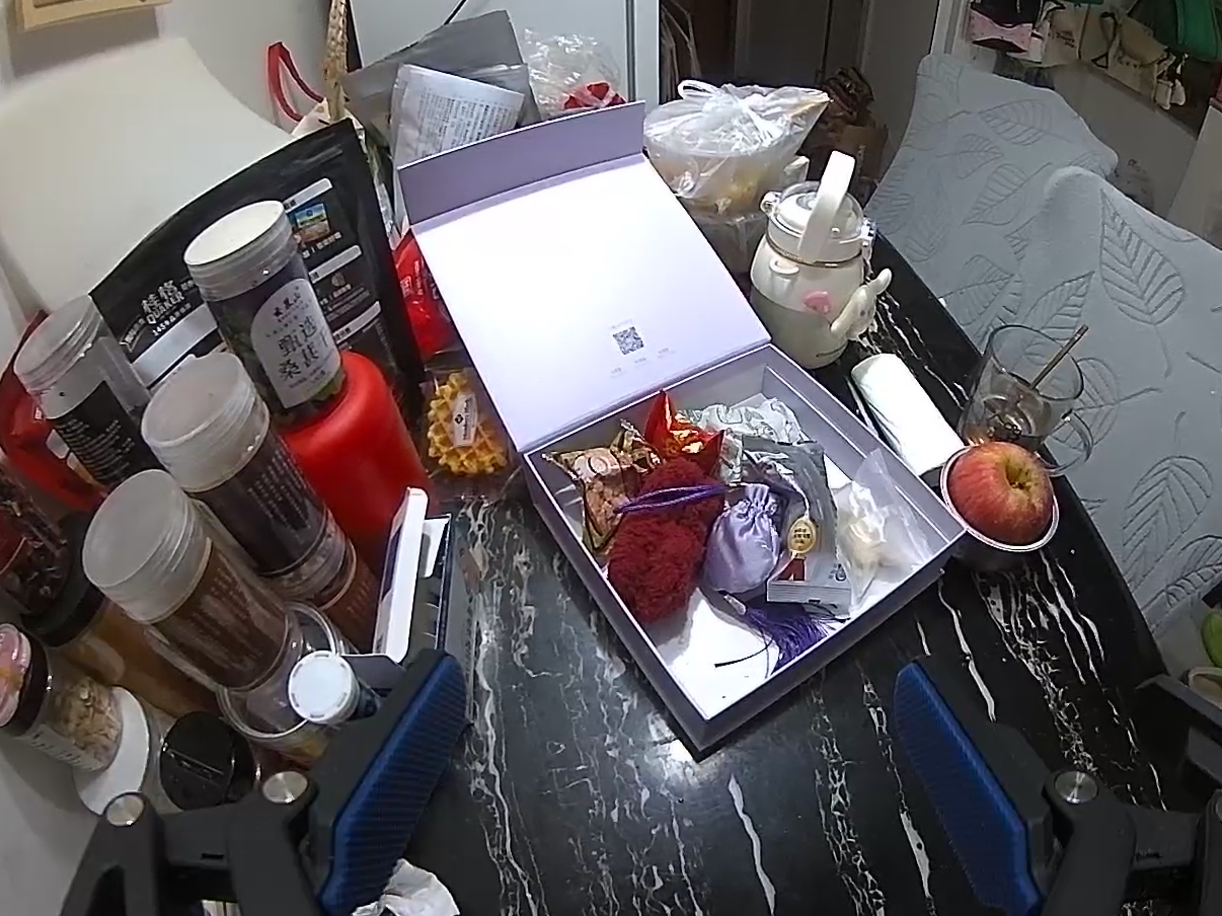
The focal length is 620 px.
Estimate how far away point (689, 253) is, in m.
0.501
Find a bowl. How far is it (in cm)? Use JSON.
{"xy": [972, 550], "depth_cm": 41.0}
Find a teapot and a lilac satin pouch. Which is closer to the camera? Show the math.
Teapot: at (815, 298), depth ≈ 48.0 cm
Lilac satin pouch: at (741, 554), depth ≈ 39.1 cm
Comparison: 39.1 < 48.0
Closer: lilac satin pouch
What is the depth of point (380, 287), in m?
0.407
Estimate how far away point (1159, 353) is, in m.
0.481
